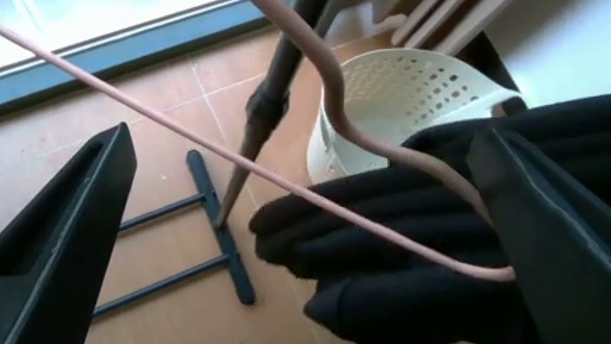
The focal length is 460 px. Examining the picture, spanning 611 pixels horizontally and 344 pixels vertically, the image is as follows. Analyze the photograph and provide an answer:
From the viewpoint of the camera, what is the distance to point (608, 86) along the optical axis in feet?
3.670

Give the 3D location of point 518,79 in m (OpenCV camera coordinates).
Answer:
(0.606, -0.269, 1.329)

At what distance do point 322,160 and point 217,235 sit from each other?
31.8 centimetres

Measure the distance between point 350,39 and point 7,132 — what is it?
97.1 cm

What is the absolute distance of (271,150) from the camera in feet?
3.998

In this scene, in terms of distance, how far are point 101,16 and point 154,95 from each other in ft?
0.846

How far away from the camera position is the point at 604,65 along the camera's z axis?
1100mm

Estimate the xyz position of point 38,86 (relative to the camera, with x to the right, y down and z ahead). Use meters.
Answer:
(-0.668, -0.215, 1.069)

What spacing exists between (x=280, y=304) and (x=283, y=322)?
1.67 inches

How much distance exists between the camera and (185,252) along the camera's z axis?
1.075 metres

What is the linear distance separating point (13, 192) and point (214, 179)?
1.572 feet

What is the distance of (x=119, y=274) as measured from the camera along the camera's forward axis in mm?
1028

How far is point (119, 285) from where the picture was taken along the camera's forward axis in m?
1.020

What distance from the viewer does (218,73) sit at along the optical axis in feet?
4.009

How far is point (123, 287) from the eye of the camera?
102.2 centimetres

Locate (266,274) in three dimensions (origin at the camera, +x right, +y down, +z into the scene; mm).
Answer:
(-99, 251, 1117)

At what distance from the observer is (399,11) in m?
1.267

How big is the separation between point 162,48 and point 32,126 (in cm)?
38.2
